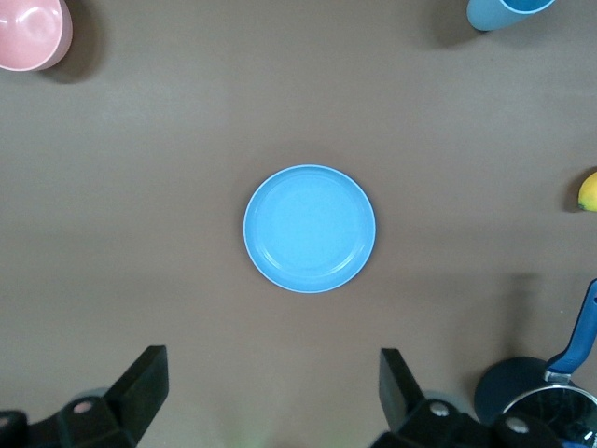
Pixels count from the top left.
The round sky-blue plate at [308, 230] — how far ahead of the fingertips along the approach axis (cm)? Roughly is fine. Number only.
40
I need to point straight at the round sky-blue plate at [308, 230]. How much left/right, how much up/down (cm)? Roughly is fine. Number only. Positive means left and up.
[-3, 1]
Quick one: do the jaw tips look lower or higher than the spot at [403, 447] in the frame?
higher
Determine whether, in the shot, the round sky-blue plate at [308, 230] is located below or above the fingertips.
above
